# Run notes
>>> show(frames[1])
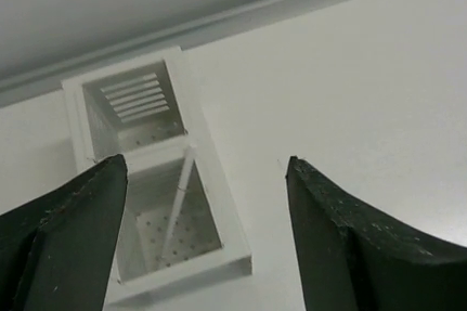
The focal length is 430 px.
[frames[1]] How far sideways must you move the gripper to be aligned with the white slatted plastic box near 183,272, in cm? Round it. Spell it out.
left two centimetres
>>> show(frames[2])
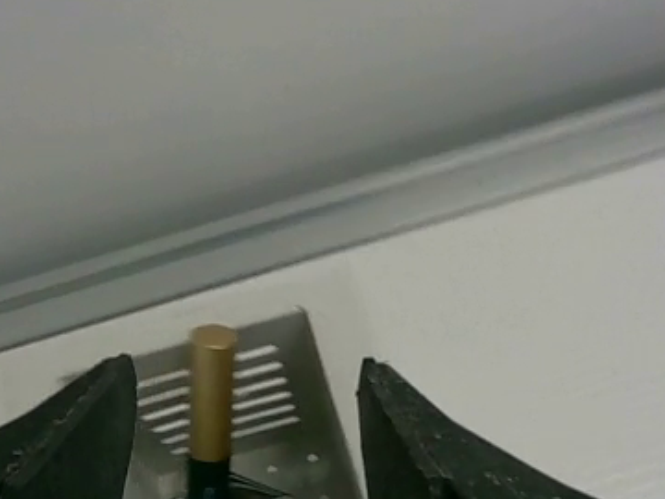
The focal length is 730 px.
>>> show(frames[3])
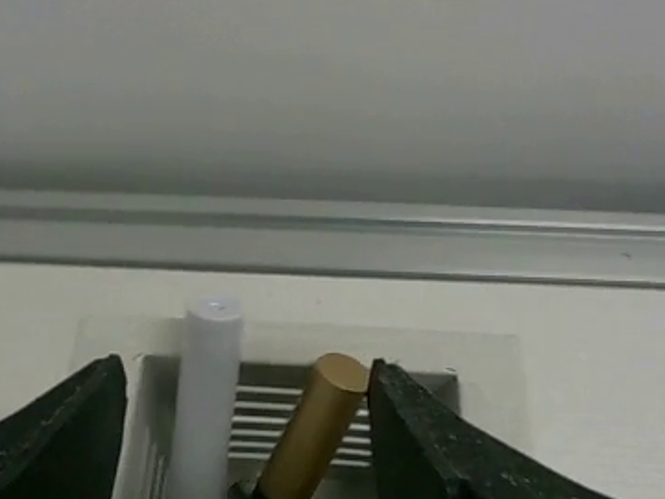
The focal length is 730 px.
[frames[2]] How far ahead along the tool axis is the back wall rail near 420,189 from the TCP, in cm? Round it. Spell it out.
twenty-one centimetres
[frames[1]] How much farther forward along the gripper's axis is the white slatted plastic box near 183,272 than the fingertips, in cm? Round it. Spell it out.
two centimetres
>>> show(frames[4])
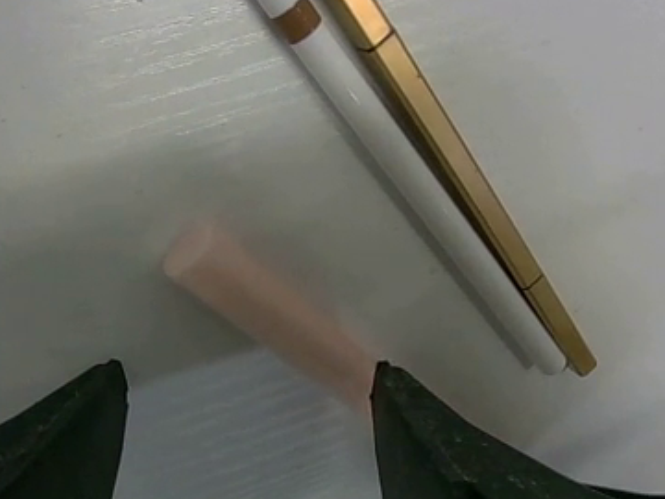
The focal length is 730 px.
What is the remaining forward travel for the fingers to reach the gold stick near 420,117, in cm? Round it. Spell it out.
four centimetres
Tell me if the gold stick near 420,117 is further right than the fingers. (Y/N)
Y
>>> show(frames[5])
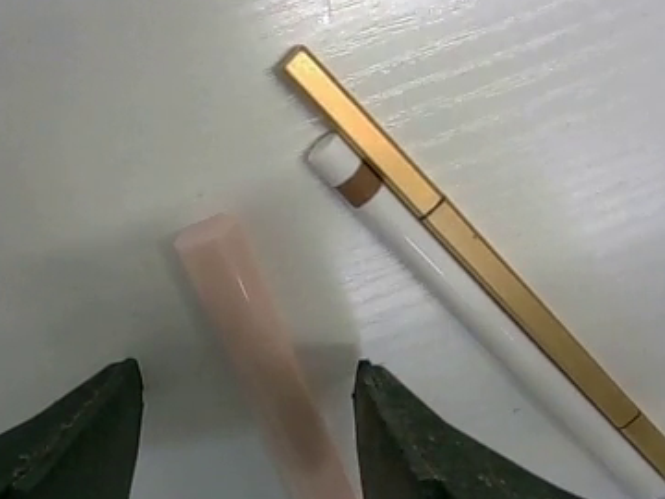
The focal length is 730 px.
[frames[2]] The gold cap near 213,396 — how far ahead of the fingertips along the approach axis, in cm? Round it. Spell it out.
two centimetres
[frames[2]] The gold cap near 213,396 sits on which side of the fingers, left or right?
left
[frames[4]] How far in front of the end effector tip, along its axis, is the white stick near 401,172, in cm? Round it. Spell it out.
three centimetres
